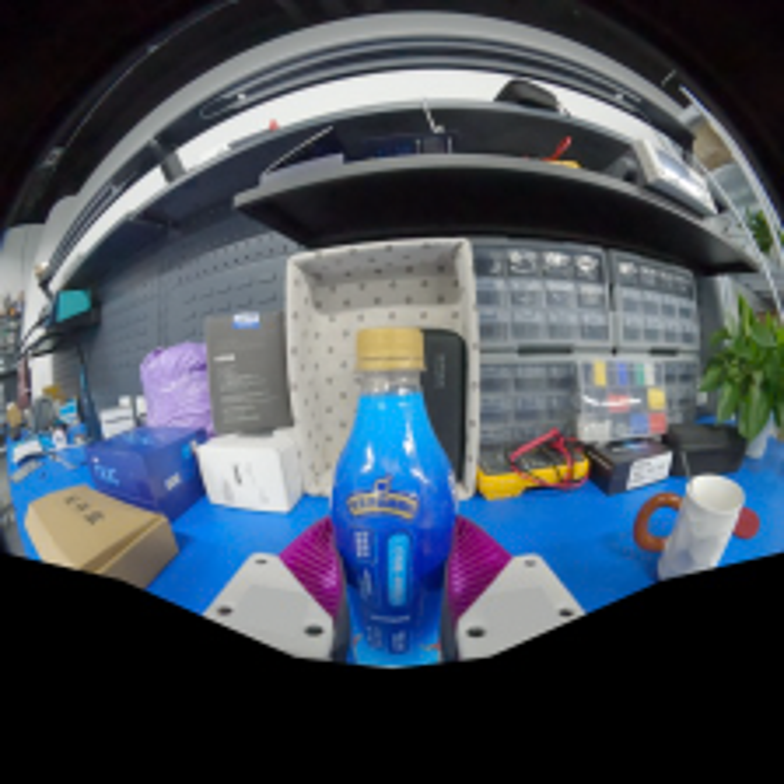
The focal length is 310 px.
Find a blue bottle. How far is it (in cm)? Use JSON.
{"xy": [393, 495], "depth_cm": 9.7}
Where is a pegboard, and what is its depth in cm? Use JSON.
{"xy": [225, 264], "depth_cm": 64.6}
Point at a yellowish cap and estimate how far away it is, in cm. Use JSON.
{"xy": [379, 348], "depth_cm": 10.5}
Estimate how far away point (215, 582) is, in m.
0.220
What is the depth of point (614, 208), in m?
0.323
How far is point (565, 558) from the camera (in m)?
0.239
